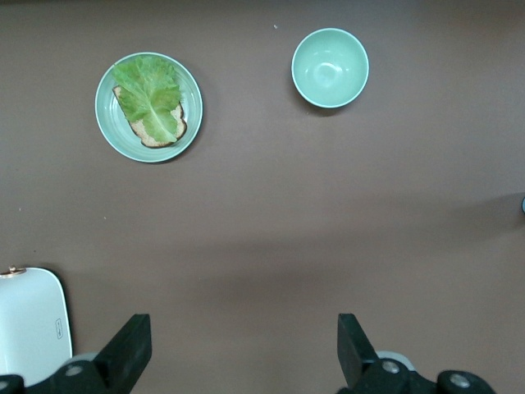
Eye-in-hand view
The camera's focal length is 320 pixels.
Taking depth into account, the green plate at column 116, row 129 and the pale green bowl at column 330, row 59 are 42.3 cm apart.
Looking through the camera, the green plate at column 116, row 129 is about 59.9 cm away.
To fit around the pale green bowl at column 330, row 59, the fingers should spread 13.6 cm.
